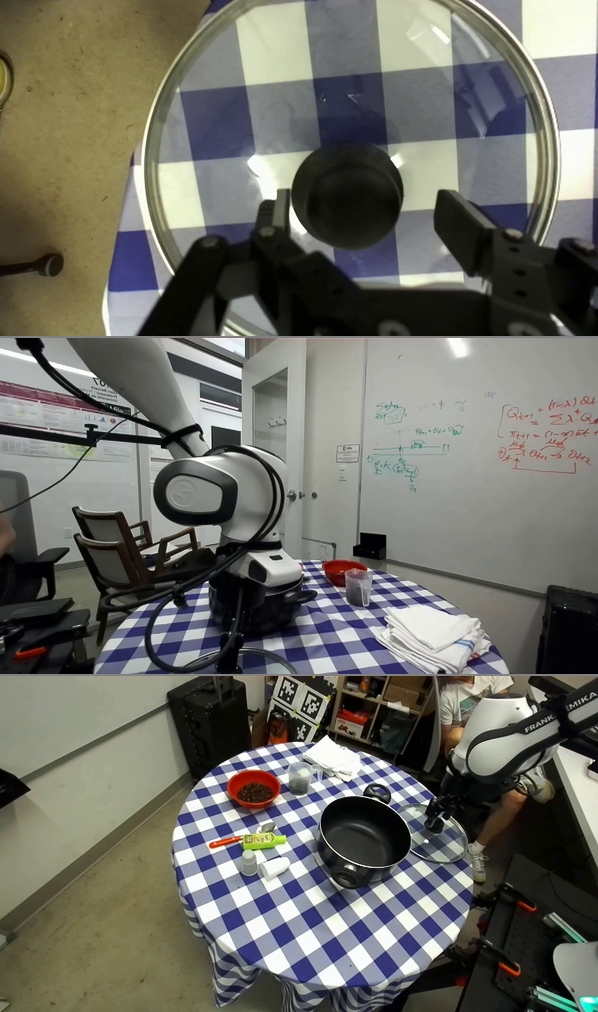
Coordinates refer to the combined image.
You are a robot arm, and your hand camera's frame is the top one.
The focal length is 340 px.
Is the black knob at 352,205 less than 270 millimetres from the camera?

yep

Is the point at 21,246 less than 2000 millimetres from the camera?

yep

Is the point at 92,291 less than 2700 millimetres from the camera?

yep

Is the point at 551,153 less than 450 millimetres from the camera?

yep

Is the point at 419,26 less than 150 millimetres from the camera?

nope

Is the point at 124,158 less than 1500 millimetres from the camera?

yep

